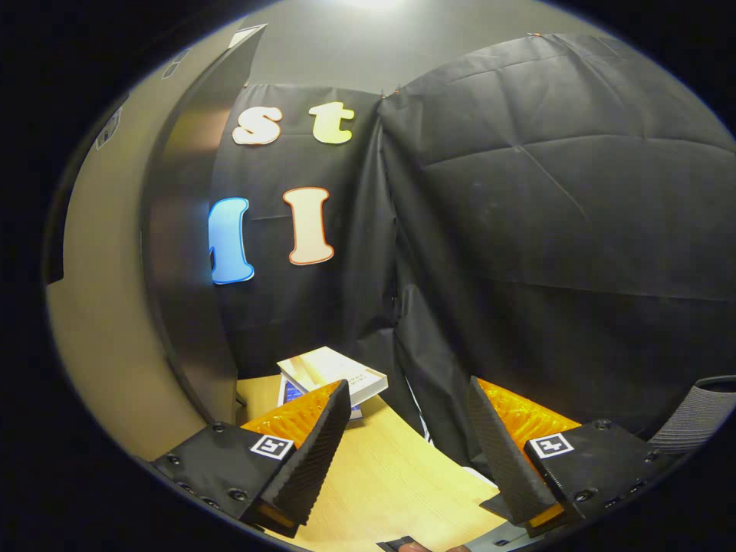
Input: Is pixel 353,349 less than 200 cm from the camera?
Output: yes
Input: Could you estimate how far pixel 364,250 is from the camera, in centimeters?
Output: 92.8
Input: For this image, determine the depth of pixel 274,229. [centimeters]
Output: 77.2
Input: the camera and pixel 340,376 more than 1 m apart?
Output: no
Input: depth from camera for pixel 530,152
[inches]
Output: 15.1
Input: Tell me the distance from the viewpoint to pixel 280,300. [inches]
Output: 31.5
